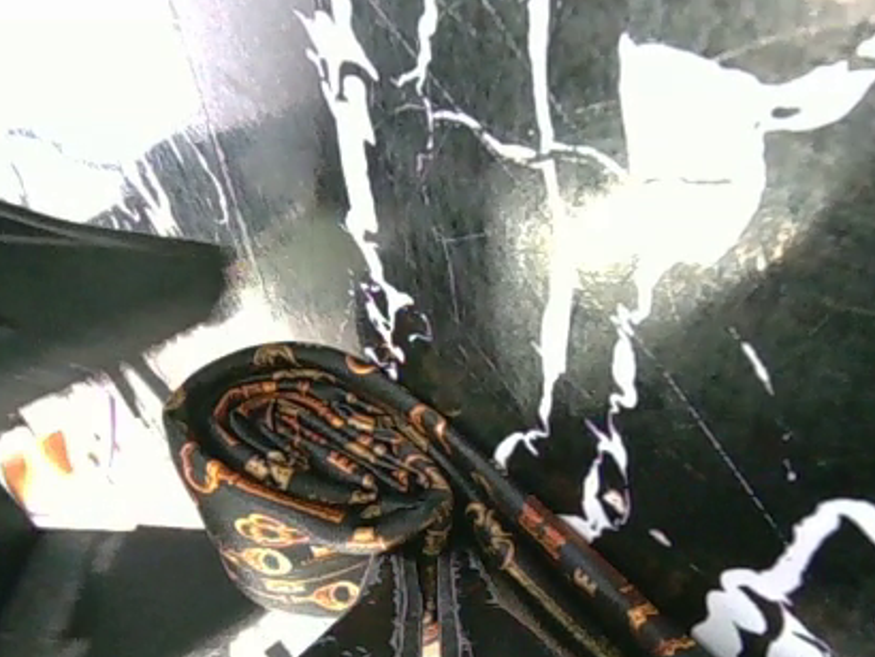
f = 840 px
the cloth at (316,470) horizontal side vs hand: Left
estimated depth of the cloth at (316,470): 137 millimeters
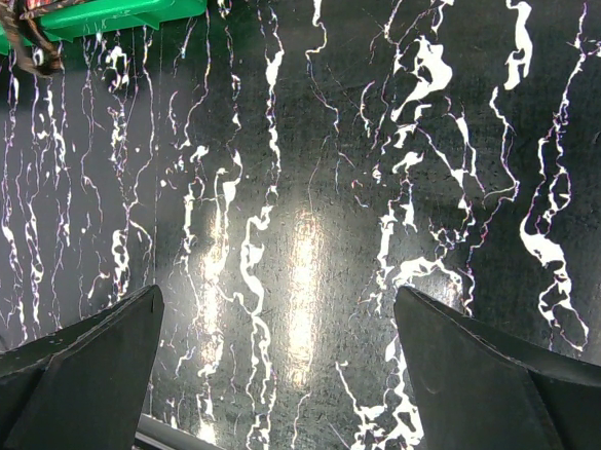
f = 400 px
the green bin at (130,9) horizontal side vs hand: Left
estimated depth of the green bin at (130,9): 320 millimeters
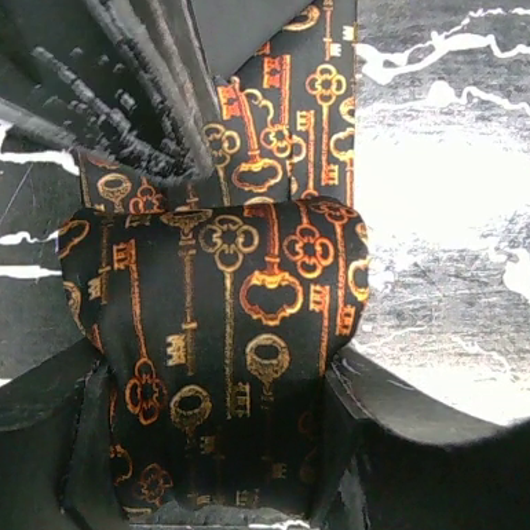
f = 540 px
estimated depth of the cloth at (218,311): 99 millimeters
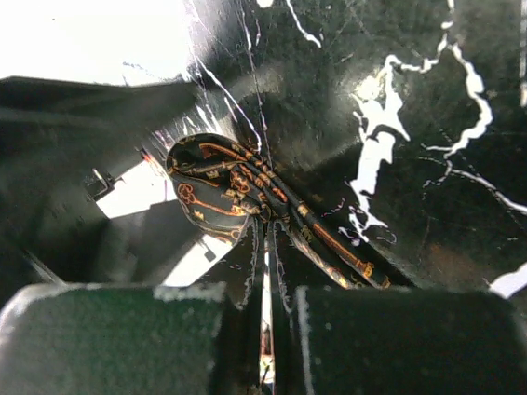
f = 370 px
estimated depth of the black patterned scarf at (224,185): 151 millimeters
